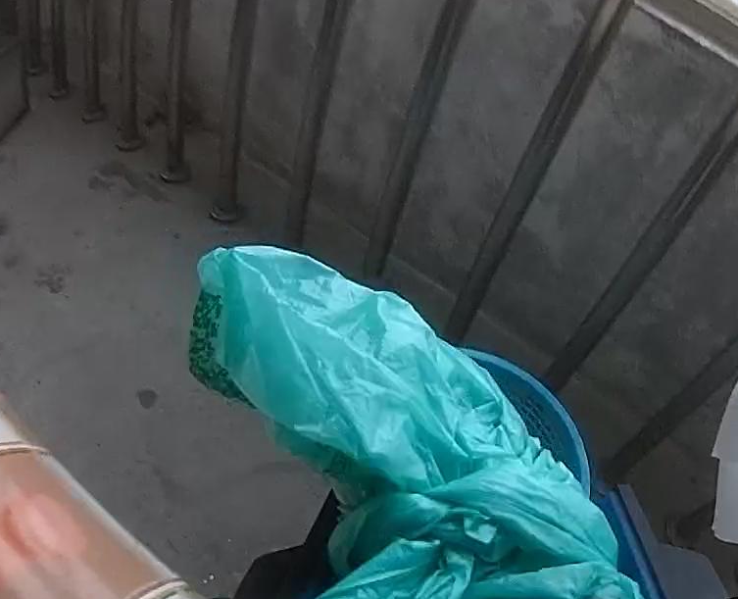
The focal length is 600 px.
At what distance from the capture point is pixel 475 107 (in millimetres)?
765

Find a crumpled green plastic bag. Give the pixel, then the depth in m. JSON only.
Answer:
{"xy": [440, 544], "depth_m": 0.080}

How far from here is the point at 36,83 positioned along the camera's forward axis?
1204 mm

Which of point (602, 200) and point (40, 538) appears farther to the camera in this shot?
point (602, 200)

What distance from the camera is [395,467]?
86 mm

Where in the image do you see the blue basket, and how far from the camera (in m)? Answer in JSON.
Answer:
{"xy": [548, 407], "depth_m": 0.604}

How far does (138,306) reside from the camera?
0.862 m

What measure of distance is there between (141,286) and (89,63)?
1.809ft

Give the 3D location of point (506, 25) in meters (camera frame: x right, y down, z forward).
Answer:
(0.154, -0.339, 0.673)

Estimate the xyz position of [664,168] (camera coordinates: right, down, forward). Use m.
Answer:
(0.344, -0.164, 0.643)

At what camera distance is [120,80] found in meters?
1.032

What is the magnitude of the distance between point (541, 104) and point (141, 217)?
0.669 meters

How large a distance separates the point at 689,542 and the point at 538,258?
483mm

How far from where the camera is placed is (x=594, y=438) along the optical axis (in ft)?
2.748

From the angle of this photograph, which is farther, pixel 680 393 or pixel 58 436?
pixel 58 436

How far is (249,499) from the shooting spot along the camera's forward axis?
27.73 inches

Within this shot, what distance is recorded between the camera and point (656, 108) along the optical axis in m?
0.611

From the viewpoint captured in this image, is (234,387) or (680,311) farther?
(680,311)

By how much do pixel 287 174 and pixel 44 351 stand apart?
523 mm
